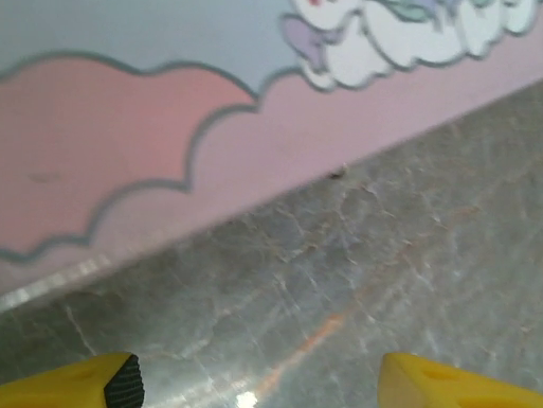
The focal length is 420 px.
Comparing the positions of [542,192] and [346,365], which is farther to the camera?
[542,192]

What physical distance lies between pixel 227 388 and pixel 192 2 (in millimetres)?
117

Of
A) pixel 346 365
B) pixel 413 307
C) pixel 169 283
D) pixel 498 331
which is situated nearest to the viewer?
pixel 169 283

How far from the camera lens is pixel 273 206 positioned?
0.143 meters

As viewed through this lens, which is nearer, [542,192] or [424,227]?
[424,227]

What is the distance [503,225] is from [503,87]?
0.178 meters

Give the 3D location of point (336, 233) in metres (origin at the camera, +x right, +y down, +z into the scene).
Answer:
(0.025, 0.011, 0.160)

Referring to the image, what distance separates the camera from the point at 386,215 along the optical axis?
0.178 m

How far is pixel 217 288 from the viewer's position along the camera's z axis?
12.9 cm

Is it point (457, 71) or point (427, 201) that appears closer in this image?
point (457, 71)

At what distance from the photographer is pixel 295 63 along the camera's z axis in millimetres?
53

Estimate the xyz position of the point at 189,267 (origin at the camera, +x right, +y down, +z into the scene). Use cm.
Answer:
(-2.5, 1.9, 12.4)

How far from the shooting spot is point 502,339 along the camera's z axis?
23.3 cm

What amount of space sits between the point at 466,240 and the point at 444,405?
6.47 inches

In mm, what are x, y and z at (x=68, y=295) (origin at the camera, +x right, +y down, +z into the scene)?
(-52, 23, 103)

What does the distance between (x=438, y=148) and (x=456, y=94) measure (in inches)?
5.36

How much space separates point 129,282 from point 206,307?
1.02 inches

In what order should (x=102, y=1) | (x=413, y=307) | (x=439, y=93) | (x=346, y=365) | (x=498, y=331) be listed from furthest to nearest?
1. (x=498, y=331)
2. (x=413, y=307)
3. (x=346, y=365)
4. (x=439, y=93)
5. (x=102, y=1)

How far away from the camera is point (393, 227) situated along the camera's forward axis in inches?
7.10

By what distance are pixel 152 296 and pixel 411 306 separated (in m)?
0.120

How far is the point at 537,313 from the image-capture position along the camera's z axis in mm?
260

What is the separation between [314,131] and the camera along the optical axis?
0.054 metres

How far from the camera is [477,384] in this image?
0.246 ft
